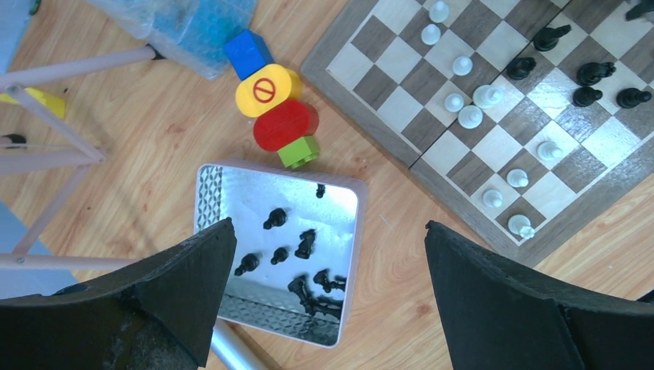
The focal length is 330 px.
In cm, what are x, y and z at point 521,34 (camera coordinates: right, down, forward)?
(15.4, -12.6, 27.0)

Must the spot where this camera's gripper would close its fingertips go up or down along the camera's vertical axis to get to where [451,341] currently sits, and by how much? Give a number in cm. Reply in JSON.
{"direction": "down", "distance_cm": 3.7}

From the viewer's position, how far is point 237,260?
40.5cm

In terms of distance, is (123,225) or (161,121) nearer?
(161,121)

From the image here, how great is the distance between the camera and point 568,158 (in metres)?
0.279

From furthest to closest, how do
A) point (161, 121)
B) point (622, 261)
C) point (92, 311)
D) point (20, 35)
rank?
1. point (20, 35)
2. point (161, 121)
3. point (622, 261)
4. point (92, 311)

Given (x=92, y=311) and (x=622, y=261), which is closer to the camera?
(x=92, y=311)

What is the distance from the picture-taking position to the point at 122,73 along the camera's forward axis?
40.1 cm

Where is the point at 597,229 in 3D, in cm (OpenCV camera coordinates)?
(24.4, 3.8, 30.5)

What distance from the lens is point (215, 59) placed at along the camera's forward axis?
0.337m

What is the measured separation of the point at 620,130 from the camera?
266 millimetres

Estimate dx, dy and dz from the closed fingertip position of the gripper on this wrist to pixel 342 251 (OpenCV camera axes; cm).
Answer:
(1.1, 5.3, 22.1)

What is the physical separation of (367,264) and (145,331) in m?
0.305

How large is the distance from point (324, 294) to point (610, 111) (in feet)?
1.051

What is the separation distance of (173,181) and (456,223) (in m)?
0.334

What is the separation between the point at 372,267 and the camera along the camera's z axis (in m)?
0.366

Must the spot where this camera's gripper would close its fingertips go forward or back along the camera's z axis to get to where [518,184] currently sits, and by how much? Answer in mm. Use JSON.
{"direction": "forward", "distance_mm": 125}

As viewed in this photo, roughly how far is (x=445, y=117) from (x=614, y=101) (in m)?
0.129

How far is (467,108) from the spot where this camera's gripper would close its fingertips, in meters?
0.195

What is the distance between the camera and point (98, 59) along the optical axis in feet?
1.017

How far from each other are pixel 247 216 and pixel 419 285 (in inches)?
8.19

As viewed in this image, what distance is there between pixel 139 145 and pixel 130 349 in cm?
40.4

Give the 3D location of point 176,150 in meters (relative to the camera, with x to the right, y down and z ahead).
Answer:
(-0.188, -0.046, 0.401)

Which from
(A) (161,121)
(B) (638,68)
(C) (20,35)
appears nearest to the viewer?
(B) (638,68)

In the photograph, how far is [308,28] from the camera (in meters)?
0.337

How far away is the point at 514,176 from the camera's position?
0.284 meters

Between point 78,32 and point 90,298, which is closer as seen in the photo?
point 90,298
